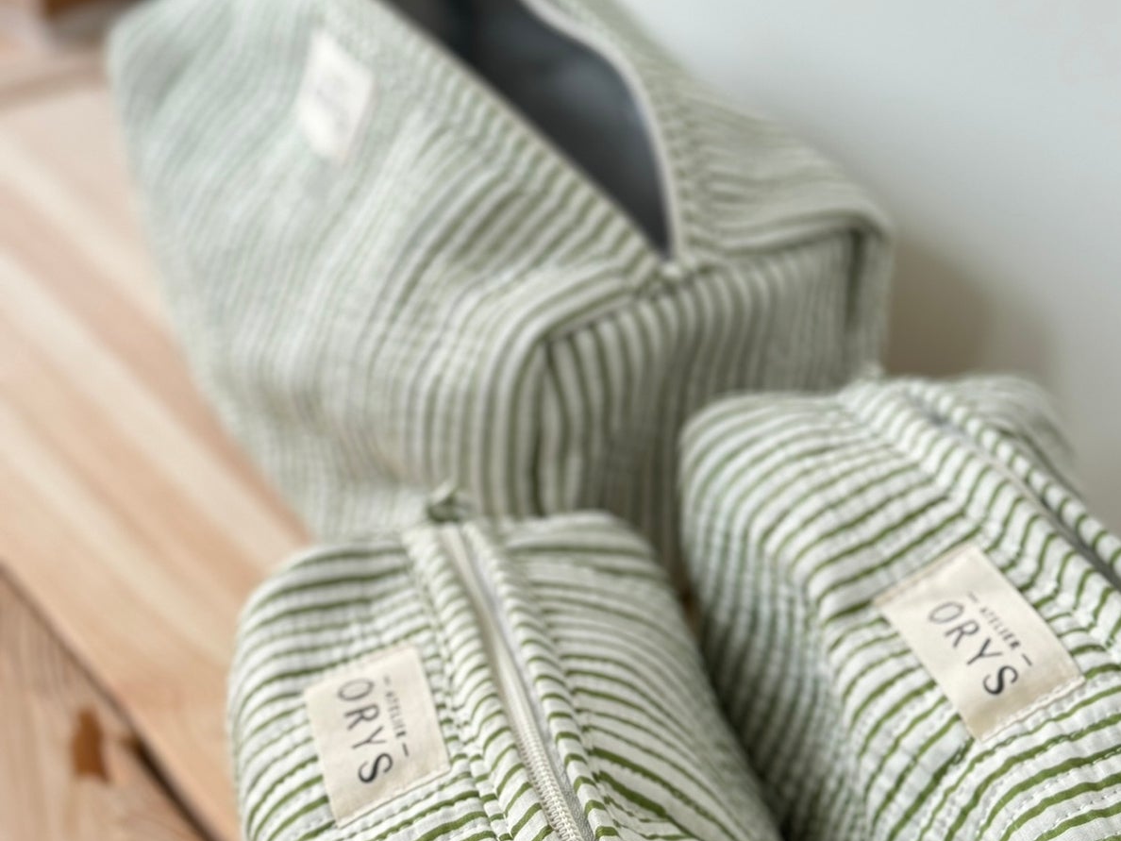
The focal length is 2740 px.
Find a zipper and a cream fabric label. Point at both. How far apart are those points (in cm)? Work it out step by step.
Zipper: pixel (553, 789), depth ≈ 60.9 cm
Cream fabric label: pixel (978, 640), depth ≈ 63.7 cm
Offset across the image ≈ 10.3 cm
Depth offset = 63.7 − 60.9 = 2.8 cm
Total distance = √(offset across the image² + depth offset²) = √(10.3² + 2.8²) = 10.7 cm
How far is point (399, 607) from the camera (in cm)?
67.9
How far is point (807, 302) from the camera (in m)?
0.78
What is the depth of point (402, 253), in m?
0.77
